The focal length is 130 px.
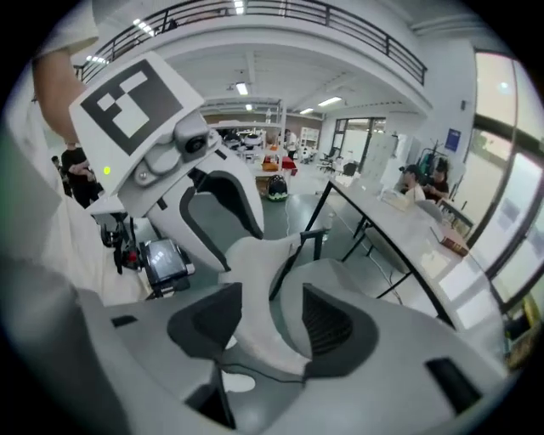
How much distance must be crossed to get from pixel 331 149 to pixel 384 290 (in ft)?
19.974

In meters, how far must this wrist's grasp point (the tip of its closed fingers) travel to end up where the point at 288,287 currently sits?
0.490

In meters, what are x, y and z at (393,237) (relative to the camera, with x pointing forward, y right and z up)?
(0.367, 0.437, -0.065)

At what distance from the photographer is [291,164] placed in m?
2.649

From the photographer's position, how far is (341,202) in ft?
7.272

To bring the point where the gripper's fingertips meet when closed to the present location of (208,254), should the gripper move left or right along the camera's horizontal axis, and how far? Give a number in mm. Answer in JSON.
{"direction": "left", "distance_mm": 58}

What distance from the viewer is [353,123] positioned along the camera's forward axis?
3.887 m

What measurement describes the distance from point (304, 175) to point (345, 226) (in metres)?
3.031

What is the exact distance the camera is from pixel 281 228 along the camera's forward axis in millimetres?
1571

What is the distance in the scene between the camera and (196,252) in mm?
114

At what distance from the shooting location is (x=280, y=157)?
2.027m

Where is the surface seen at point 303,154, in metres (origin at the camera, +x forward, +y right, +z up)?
(5.523, 1.372, 3.060)

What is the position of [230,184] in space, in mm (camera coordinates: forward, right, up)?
(132, -46, 38)

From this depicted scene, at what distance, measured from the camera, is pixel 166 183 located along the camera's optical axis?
0.097 m

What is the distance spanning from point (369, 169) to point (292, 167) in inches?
97.03

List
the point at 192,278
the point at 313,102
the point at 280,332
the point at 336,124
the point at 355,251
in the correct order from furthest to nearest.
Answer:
the point at 336,124
the point at 313,102
the point at 355,251
the point at 192,278
the point at 280,332

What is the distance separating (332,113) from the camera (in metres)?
4.612

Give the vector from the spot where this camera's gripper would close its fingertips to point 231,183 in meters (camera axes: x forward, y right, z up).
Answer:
(0.025, -0.038, 0.091)

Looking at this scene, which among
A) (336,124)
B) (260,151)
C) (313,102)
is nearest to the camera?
(260,151)

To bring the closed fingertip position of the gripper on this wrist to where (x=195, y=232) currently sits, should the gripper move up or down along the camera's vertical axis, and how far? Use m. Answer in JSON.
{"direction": "up", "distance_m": 0.041}

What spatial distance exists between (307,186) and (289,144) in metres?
2.147

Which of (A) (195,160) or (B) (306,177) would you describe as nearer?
(A) (195,160)

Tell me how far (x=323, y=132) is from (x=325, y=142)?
0.600 metres

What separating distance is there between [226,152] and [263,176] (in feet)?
6.952

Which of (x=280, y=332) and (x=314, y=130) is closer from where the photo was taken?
(x=280, y=332)

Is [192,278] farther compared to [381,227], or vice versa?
[192,278]

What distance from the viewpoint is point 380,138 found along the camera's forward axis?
2.547m
